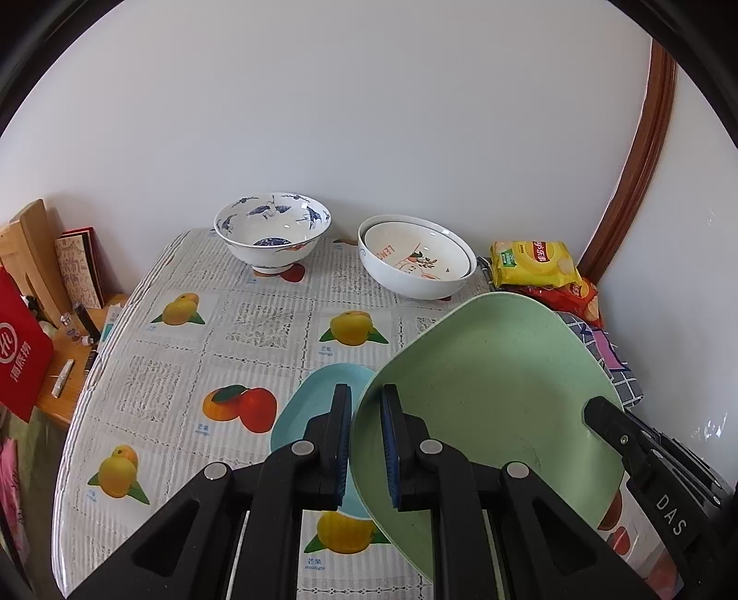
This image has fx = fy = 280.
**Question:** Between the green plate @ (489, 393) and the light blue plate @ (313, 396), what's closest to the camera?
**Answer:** green plate

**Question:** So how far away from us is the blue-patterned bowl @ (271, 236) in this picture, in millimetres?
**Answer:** 463

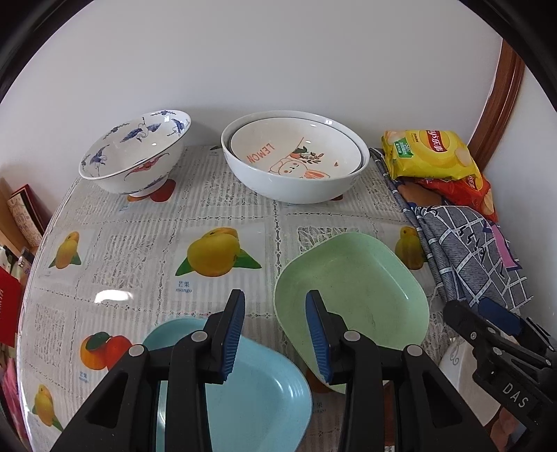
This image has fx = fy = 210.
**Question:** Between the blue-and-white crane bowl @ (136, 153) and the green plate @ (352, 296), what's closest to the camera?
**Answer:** green plate

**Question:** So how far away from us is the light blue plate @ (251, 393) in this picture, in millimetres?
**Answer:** 141

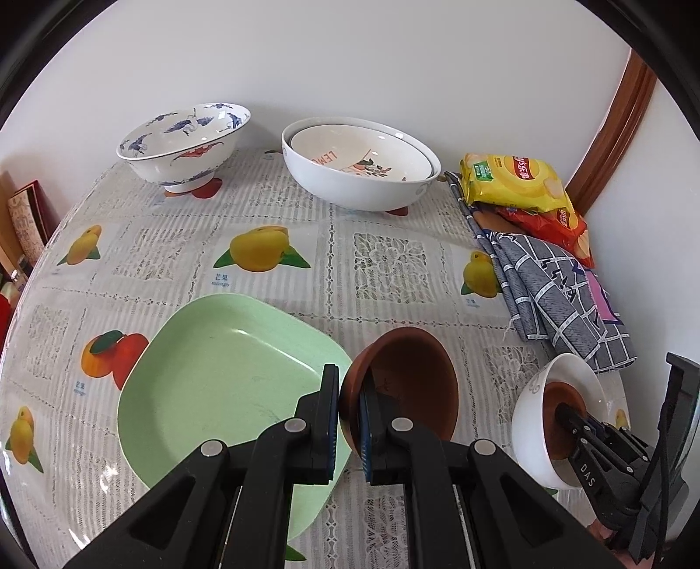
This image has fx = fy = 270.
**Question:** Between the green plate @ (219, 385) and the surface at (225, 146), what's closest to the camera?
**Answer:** green plate @ (219, 385)

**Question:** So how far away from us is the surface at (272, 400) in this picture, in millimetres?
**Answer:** 163

